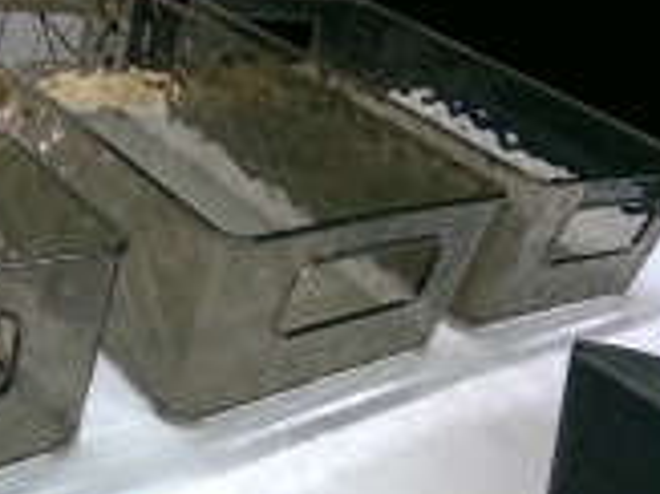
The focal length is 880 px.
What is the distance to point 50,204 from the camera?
266 millimetres

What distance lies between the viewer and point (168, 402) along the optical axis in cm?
29.9

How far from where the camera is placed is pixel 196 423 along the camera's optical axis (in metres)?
0.30

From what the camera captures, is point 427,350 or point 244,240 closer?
point 244,240

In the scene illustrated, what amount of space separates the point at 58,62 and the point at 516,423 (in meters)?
0.32

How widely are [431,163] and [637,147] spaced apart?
0.17 meters

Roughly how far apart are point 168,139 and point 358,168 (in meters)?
0.15

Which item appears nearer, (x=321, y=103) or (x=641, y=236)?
(x=321, y=103)

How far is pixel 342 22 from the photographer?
643 mm

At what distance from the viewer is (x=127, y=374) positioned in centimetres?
31.3

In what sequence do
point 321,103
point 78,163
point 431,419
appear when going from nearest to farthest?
point 78,163 < point 431,419 < point 321,103

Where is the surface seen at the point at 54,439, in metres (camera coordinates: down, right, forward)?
(0.060, -0.086, 0.263)

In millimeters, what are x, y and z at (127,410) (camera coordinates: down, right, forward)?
(57, -70, 298)

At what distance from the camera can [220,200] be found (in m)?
0.47

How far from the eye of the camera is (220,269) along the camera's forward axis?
270 millimetres

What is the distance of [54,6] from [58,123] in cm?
19.7

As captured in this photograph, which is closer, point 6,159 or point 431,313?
point 6,159

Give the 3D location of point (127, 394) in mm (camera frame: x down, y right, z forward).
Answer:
(53, -72, 305)

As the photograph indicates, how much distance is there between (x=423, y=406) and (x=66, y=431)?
153mm

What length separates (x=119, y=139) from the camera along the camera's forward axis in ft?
1.66

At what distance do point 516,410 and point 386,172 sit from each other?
119mm

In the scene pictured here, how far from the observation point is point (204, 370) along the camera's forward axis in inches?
11.46

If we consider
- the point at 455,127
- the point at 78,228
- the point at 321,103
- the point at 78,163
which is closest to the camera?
the point at 78,228
